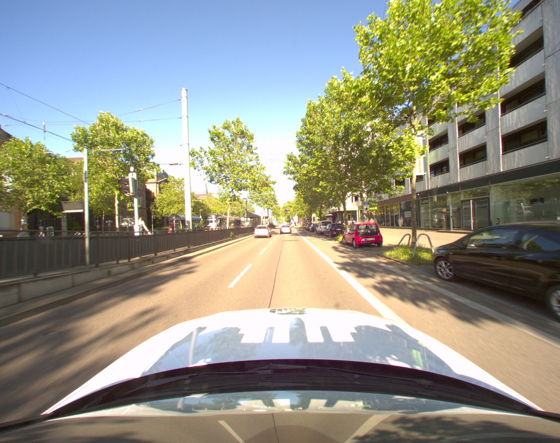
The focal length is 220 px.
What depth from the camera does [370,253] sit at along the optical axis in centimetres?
1050

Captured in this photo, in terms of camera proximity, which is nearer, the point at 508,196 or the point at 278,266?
the point at 278,266

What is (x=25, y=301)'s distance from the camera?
4275mm

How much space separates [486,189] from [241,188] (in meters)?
21.6

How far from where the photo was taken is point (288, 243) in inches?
655

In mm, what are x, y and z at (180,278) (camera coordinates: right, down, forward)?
(-2824, 1601, 6407)

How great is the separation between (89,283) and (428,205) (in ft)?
86.3

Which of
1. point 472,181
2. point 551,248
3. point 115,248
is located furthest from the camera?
point 472,181

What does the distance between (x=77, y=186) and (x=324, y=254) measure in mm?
42194

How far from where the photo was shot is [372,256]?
9468 mm

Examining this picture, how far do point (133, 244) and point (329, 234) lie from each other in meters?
18.2

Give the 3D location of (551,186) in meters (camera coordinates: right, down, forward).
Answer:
(18.09, -2.29, 14.42)

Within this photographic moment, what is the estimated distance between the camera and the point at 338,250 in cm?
1191

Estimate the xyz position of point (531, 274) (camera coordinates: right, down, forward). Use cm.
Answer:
(409, 85, 351)

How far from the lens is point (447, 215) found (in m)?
18.3

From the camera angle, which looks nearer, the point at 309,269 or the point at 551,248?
the point at 551,248

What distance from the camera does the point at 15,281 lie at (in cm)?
424

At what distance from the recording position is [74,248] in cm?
542

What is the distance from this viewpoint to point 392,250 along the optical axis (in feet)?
30.4

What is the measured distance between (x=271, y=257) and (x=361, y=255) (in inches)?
161

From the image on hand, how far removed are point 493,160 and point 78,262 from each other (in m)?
24.5

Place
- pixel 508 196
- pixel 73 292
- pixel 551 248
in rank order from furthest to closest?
pixel 508 196, pixel 73 292, pixel 551 248

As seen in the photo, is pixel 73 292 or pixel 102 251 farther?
pixel 102 251
